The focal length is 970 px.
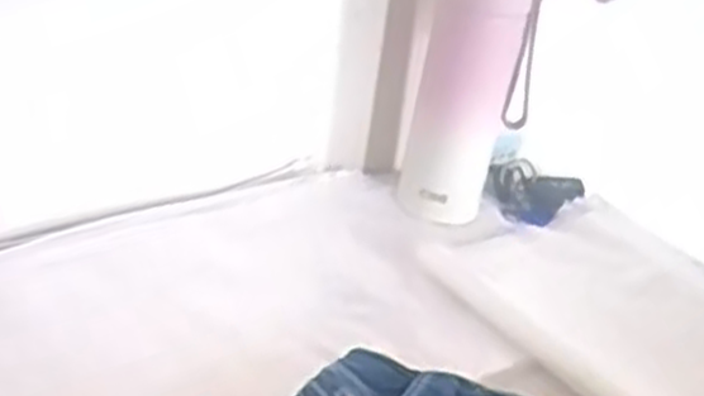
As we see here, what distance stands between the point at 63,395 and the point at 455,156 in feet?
1.323

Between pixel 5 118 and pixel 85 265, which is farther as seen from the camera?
pixel 5 118

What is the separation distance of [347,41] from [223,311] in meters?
0.286

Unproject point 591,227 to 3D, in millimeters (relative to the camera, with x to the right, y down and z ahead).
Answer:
(202, 25, 819)

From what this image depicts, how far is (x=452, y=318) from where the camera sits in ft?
2.248

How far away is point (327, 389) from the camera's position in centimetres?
45.3

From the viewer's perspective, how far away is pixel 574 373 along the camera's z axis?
644mm

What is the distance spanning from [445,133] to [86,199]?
0.320 m

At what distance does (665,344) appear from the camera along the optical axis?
0.676 m

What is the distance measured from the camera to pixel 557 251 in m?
0.776

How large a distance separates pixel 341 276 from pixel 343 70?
0.219m

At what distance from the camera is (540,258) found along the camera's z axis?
2.495 feet

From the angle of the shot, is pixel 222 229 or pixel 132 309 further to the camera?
pixel 222 229

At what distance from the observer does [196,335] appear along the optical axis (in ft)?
2.090

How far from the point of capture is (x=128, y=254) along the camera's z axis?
2.277ft

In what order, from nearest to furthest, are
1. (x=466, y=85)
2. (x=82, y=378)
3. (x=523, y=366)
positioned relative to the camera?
(x=82, y=378) → (x=523, y=366) → (x=466, y=85)

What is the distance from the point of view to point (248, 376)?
596 mm

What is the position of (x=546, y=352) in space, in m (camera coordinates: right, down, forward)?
(0.132, 0.105, 0.657)

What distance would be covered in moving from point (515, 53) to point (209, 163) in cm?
28.3

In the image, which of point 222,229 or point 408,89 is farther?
point 408,89

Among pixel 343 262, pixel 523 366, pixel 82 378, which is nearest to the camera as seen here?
pixel 82 378

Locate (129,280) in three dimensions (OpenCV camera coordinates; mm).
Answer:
(-154, 57, 668)

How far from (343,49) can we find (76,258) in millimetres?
303
